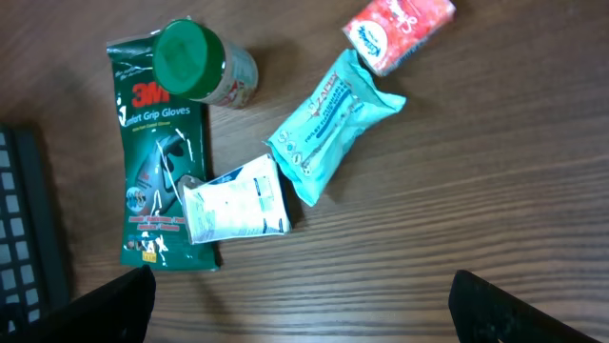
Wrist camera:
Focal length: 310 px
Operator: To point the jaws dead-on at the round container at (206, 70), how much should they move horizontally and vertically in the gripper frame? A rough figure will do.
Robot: 3 inches left, 2 inches up
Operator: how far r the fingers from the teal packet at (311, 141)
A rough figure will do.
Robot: Roughly 7 inches
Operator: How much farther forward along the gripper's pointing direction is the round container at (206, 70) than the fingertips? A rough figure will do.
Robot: Roughly 8 inches
